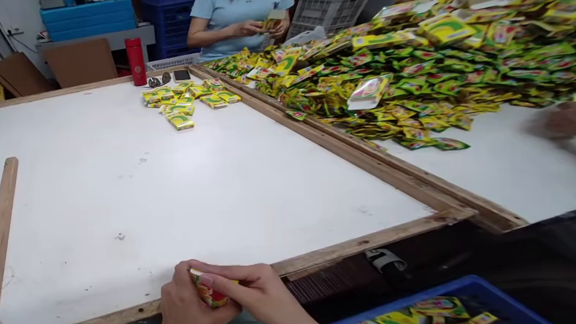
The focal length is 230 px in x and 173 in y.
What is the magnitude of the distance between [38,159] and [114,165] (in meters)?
0.258

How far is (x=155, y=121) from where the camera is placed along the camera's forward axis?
701 millimetres

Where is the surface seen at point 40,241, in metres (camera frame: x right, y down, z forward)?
(-0.426, 0.197, 0.263)

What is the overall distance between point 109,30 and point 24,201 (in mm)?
2352

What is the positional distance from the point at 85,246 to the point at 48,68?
271.2 centimetres

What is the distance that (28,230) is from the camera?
0.269m

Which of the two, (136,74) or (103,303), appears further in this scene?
(136,74)

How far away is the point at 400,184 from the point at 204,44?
116.3 cm

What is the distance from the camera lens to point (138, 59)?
2.798 feet

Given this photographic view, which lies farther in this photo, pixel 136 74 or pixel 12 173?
pixel 136 74

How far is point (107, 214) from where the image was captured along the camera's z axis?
1.194ft

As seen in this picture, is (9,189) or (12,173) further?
(12,173)

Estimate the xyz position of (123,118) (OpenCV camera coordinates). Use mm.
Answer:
(-512, -225, 687)

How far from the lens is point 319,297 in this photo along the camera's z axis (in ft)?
3.424

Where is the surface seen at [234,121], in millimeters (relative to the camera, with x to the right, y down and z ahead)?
(-148, -172, 772)

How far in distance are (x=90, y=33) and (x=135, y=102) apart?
1.762 meters

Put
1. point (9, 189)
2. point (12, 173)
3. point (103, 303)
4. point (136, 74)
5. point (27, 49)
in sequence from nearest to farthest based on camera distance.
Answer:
1. point (103, 303)
2. point (9, 189)
3. point (12, 173)
4. point (136, 74)
5. point (27, 49)

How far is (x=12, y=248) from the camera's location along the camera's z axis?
0.233 meters

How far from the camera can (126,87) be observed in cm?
87.5

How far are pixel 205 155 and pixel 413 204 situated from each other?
432mm

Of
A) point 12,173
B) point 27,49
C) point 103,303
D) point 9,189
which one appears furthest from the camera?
point 27,49

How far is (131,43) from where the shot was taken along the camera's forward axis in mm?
808

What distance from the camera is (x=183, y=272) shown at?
9.55 inches
